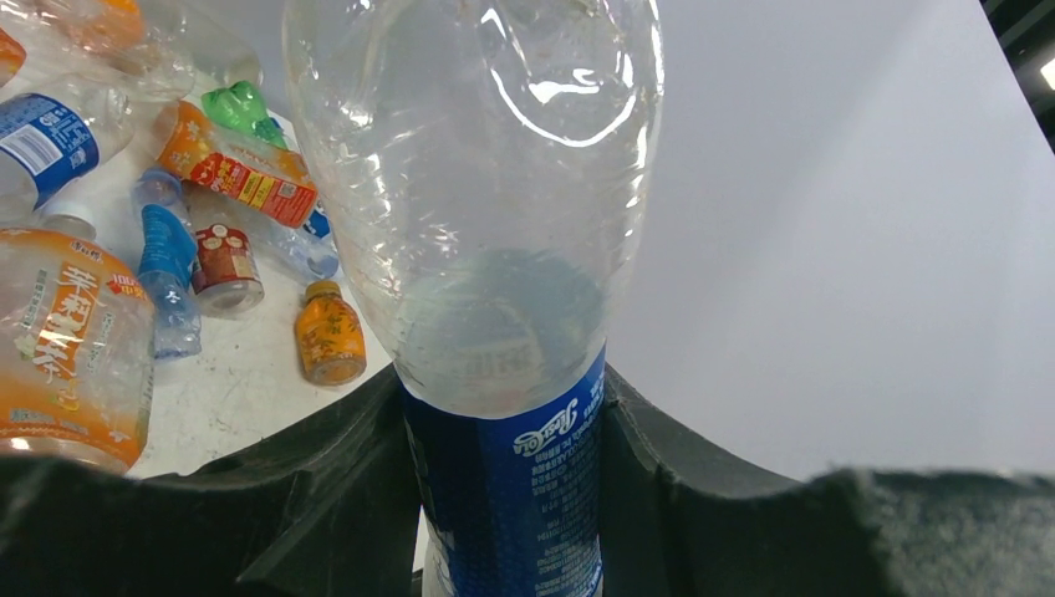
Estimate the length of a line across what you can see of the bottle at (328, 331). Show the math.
Real span: about 12.5 cm
Edges: (319, 281), (338, 385)
Span in pixels = sqrt((338 - 319)^2 + (385 - 281)^2) = 106 px
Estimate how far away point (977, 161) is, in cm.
70.7
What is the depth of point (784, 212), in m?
0.74
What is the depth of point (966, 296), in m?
0.71
